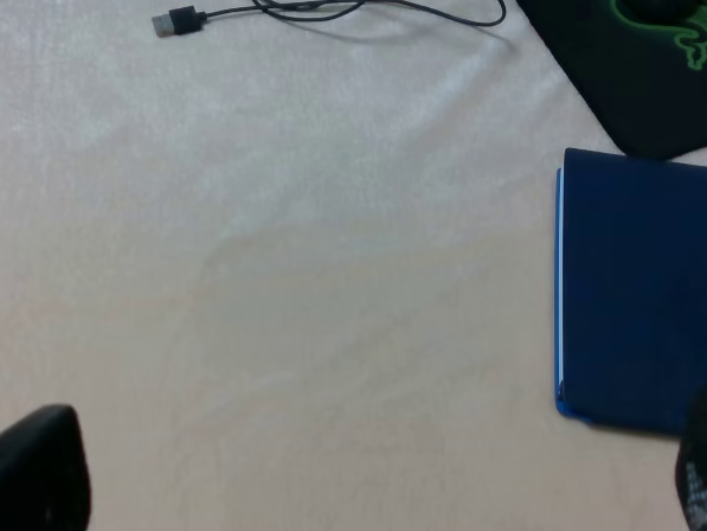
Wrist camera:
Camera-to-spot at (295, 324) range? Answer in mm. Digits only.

381

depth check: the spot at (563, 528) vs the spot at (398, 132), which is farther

spot at (398, 132)

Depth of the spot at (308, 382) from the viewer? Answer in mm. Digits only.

365

